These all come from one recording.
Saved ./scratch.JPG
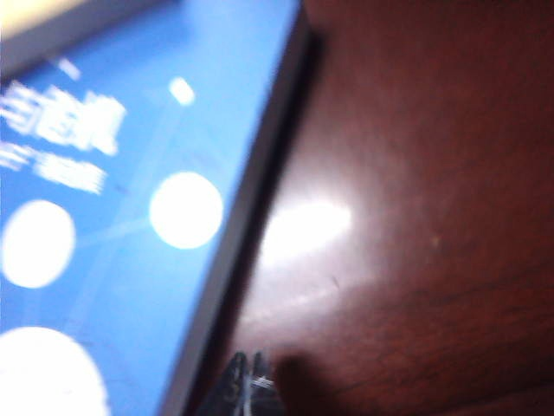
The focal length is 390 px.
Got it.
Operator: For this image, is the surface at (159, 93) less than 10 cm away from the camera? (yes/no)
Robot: No.
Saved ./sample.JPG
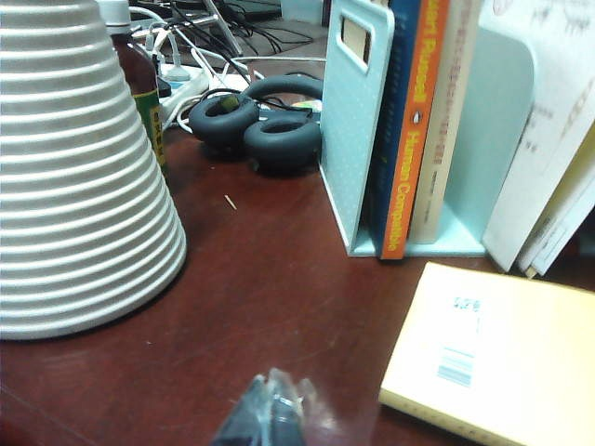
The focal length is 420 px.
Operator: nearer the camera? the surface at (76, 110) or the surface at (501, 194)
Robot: The closer one is the surface at (76, 110).
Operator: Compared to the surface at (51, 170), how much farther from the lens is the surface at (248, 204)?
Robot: 16.9 cm more distance.
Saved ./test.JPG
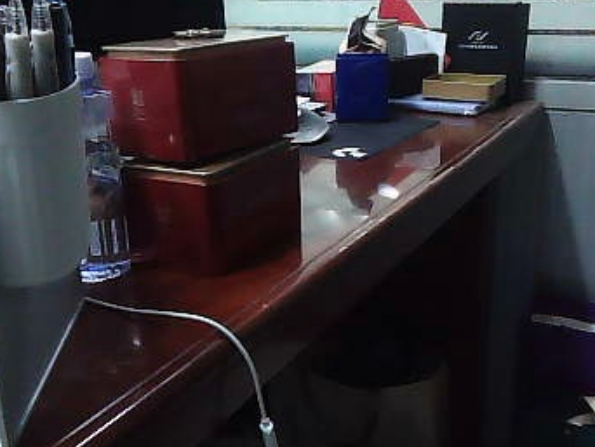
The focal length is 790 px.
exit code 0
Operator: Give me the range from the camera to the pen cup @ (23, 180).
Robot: Its depth is about 38.4 cm.
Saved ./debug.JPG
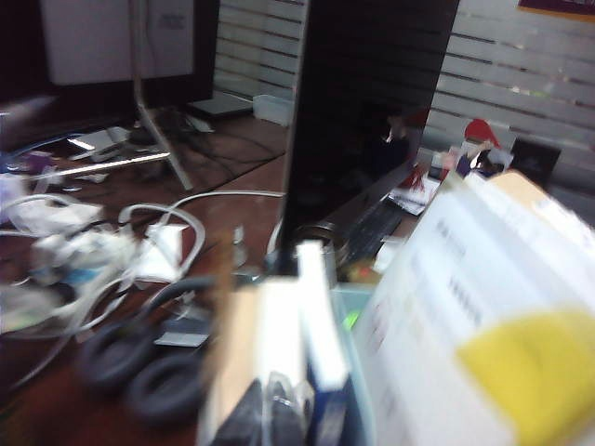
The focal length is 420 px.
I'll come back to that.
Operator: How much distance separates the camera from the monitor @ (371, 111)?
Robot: About 67.3 cm.
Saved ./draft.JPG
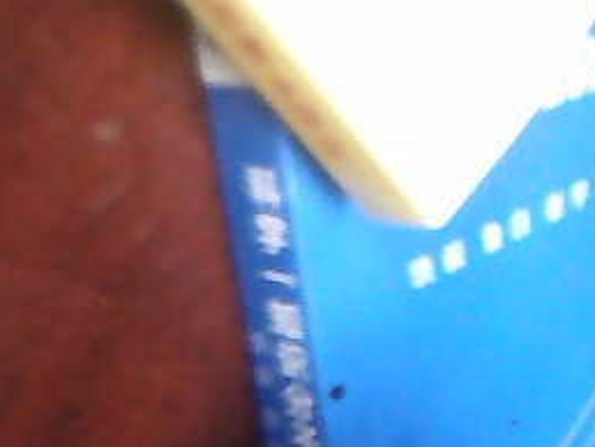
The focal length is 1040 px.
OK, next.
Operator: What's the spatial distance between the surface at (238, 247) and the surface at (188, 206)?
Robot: Best guess: 0.9 cm.
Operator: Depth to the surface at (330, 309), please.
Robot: The depth is 13.1 cm.
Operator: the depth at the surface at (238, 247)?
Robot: Its depth is about 13.2 cm.
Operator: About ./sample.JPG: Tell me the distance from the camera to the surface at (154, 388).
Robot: About 22.4 cm from the camera.
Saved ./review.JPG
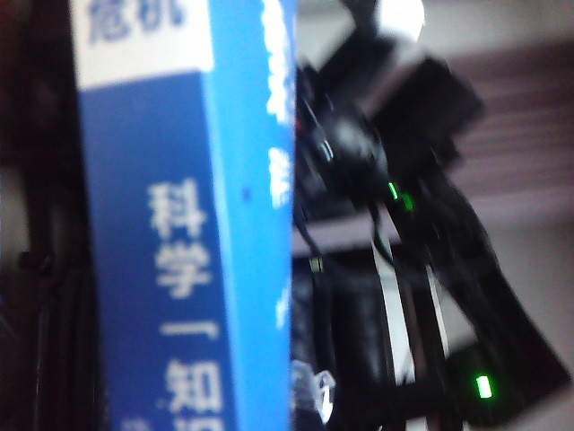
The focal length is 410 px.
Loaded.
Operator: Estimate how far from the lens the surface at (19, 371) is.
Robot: Maybe 24.1 cm.
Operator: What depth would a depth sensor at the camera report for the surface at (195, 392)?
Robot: I'd say 6.2 cm.
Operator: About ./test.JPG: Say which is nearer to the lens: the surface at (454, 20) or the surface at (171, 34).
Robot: The surface at (171, 34) is in front.
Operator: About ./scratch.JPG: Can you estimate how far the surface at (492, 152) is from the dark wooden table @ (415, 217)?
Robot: Roughly 2.7 cm.
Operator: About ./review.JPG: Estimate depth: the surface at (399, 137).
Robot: I'd estimate 29.2 cm.
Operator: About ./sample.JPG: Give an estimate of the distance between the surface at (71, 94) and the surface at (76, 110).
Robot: Approximately 0.9 cm.
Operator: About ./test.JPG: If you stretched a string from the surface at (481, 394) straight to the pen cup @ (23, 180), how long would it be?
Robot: About 122.9 cm apart.
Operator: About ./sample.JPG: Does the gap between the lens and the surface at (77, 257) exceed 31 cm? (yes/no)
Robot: No.
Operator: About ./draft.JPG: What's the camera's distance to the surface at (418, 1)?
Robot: Roughly 11.0 cm.
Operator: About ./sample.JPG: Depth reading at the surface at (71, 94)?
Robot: Somewhere near 22.5 cm.
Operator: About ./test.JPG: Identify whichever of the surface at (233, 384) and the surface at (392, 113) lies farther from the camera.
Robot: I think the surface at (392, 113).
